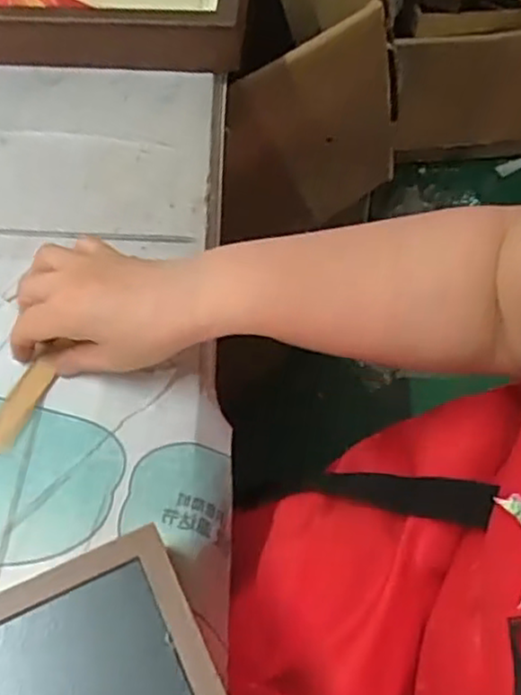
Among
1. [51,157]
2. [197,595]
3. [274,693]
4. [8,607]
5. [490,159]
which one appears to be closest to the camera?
[8,607]

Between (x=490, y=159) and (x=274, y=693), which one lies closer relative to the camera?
(x=274, y=693)

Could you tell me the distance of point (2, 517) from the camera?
0.402 m

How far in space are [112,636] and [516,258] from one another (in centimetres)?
28.4

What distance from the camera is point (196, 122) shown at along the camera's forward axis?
576 millimetres

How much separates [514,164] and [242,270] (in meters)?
1.227

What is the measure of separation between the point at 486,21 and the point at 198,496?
134.1 cm

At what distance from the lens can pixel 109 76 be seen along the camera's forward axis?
0.608 meters

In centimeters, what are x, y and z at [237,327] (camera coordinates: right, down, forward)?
(-1.3, -1.1, 40.1)

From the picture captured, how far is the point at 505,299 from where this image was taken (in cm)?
39.3

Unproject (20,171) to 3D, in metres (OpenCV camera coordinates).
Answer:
(-0.189, -0.138, 0.555)

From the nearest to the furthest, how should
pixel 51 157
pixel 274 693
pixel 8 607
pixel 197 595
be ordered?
pixel 8 607
pixel 197 595
pixel 274 693
pixel 51 157

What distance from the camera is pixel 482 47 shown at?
1.233m

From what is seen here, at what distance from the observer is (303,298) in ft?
1.301

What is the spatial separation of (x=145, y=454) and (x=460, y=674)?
23.2 cm

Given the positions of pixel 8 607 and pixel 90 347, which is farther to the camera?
pixel 90 347

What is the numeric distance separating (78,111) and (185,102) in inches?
3.46

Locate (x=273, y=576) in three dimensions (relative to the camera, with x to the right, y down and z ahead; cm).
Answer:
(0.9, 15.0, 45.8)

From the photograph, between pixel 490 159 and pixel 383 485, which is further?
pixel 490 159

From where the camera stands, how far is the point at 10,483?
414mm

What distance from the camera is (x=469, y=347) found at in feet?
1.357

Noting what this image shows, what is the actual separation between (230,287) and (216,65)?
297mm

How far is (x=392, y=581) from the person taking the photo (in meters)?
0.455
